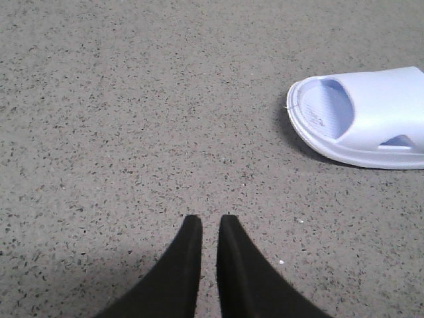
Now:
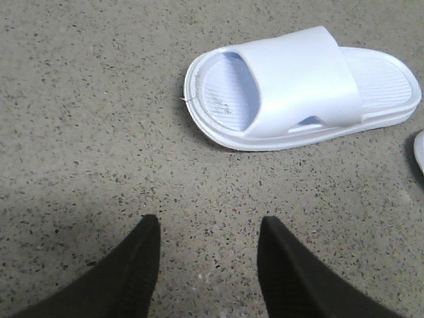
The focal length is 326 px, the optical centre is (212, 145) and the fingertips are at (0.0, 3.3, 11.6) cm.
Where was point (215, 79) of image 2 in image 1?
[312, 98]
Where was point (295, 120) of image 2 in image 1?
[386, 136]
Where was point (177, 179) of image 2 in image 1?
[272, 172]
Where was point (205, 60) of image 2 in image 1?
[306, 82]
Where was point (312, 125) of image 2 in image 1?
[401, 146]
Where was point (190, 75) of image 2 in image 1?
[293, 89]
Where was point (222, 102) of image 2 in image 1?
[317, 116]
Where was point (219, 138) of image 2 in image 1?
[314, 141]
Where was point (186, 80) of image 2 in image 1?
[289, 93]
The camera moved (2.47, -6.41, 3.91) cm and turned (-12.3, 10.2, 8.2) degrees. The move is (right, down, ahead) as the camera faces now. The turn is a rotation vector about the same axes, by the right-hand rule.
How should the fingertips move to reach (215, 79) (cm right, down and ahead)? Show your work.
Same point in image 1: (312, 98)
Lens distortion: small
With the camera's turn undone = (312, 98) rotated by (12.3, -10.2, -8.2) degrees = (242, 16)
Shift in y = 16 - 79 = -63 px
Pixels from centre = 16 - 145 = -129 px
Depth = (focal length * move down - pixels from centre * move ahead) / shift = (326 * (-6.41) - (-129) * 3.91) / (-63) = (-2089.66 - (-504.39)) / (-63) = -1585.27 / (-63) = 25.2 cm
Right of the camera = (x - centre x) * depth / focal length = (215 - 212) * 25.2 / 326 = 0.2 cm
Down from the camera = (y - centre y) * depth / focal length = (79 - 145) * 25.2 / 326 = -5.1 cm
From the fingertips = (right, down, depth) - fingertips = (0.2, -5.1, 25.2) - (0.0, 3.3, 11.6) = (0.2, -8.4, 13.6) cm
Between the fingers? no
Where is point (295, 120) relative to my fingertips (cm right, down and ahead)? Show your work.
Same point in image 1: (386, 136)
Lens distortion: small
With the camera's turn undone = (386, 136) rotated by (12.3, -10.2, -8.2) degrees = (314, 48)
Shift in y = 48 - 120 = -72 px
Pixels from centre = 48 - 145 = -97 px
Depth = (focal length * move down - pixels from centre * move ahead) / shift = (326 * (-6.41) - (-97) * 3.91) / (-72) = (-2089.66 - (-379.27)) / (-72) = -1710.39 / (-72) = 23.8 cm
Right of the camera = (x - centre x) * depth / focal length = (295 - 212) * 23.8 / 326 = 6.1 cm
Down from the camera = (y - centre y) * depth / focal length = (120 - 145) * 23.8 / 326 = -1.8 cm
From the fingertips = (right, down, depth) - fingertips = (6.1, -1.8, 23.8) - (0.0, 3.3, 11.6) = (6.1, -5.1, 12.2) cm
Between the fingers? no
